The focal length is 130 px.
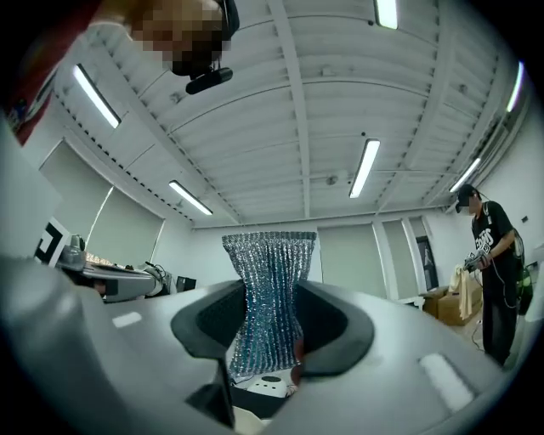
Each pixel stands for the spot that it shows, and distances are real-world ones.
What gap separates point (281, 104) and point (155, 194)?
138.31 inches

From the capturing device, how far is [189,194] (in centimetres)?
207.4

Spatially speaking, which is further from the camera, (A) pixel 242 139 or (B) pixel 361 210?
(B) pixel 361 210

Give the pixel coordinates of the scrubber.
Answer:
[270, 280]

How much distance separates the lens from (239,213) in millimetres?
3303

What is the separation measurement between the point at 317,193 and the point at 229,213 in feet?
6.685

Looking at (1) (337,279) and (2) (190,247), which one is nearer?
(1) (337,279)

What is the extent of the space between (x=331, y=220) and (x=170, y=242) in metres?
4.453

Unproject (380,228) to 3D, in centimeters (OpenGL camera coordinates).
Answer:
(271.6, -25.4, -265.6)

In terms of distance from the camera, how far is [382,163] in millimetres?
1667

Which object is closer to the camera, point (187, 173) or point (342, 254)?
point (187, 173)

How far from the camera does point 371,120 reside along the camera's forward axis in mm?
1122

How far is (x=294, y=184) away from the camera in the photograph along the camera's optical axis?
7.554ft

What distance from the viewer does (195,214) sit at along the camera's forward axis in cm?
345.0

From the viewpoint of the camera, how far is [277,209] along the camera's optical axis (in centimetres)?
308.6

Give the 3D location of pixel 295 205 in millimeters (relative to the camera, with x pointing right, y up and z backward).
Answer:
(530, 295, -2900)

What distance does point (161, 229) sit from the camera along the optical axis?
2.864m

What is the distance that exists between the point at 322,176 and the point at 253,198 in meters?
1.452
